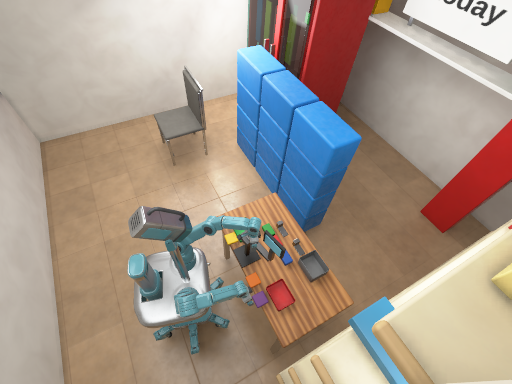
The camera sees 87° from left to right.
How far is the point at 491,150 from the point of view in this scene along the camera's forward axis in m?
2.466

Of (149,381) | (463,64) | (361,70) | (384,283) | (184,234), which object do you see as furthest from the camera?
(361,70)

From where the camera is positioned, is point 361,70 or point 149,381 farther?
point 361,70

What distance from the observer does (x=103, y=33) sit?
10.433ft

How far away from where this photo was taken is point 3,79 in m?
3.045

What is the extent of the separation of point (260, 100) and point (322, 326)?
2323 millimetres

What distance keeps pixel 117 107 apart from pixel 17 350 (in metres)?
3.137

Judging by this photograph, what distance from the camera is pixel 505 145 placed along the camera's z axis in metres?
2.359

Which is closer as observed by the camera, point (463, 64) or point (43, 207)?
point (463, 64)

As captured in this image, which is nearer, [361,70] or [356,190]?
[356,190]

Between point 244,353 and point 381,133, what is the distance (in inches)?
142.56

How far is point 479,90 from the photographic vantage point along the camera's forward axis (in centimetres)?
287.4

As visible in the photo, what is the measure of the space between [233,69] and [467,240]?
4.023 meters

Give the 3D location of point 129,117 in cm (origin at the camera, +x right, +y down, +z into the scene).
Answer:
(-193.2, -113.8, 410.2)

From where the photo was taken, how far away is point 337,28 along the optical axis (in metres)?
2.832

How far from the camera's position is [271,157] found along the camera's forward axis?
10.006 feet

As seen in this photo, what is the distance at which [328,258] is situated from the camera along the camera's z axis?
2.939m

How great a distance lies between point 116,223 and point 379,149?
12.229 ft

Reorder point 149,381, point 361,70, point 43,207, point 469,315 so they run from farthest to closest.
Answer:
point 361,70 → point 43,207 → point 149,381 → point 469,315

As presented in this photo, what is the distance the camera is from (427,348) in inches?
18.49

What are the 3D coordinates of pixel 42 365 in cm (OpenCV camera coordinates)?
(-157.6, 128.1, 198.3)

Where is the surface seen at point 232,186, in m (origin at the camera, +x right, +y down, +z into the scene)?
(-0.303, -0.071, 3.466)

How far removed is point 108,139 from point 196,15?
6.825ft
